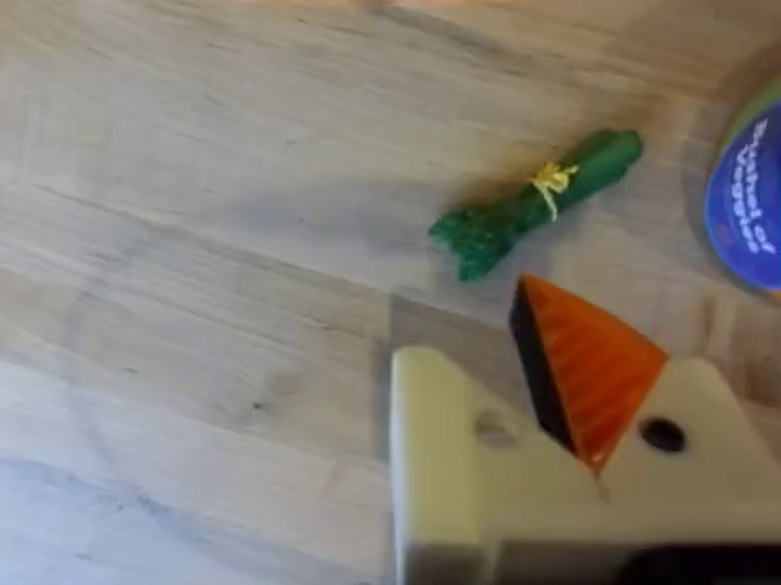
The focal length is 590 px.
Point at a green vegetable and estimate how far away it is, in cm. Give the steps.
Pixel: (538, 203)
Endpoints: (452, 252), (635, 131)
Size in pixels = sqrt((635 - 452)^2 + (252 - 131)^2) = 219 px
Real size: about 11.0 cm
Depth = focal length * real size / size in pixels = 590 * 11.0 / 219 = 29.6 cm
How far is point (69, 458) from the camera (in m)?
0.312
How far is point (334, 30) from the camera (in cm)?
32.1
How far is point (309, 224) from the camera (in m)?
0.313
